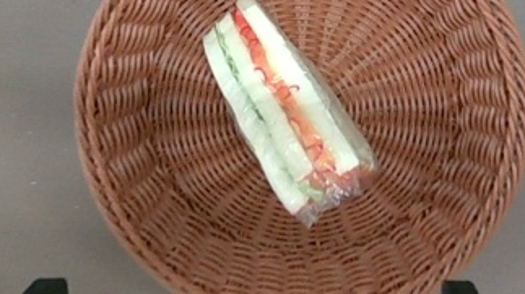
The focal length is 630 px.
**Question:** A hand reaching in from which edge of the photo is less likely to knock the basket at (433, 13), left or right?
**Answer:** left

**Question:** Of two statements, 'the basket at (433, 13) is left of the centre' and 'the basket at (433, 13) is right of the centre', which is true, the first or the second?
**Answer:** the second

